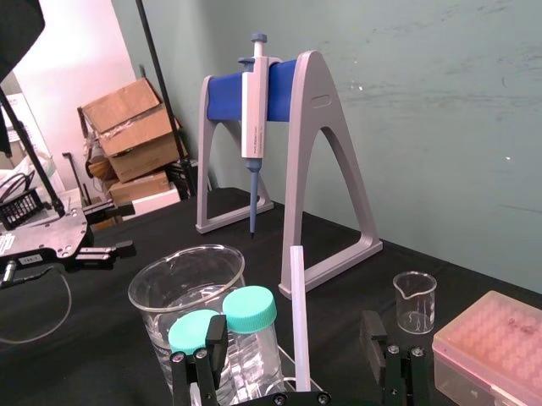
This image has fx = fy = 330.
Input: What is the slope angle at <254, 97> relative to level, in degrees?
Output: 82
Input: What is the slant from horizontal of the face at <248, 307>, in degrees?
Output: 2
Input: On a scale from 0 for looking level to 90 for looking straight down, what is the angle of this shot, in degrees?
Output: 21
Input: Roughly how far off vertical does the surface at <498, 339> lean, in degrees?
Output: 89
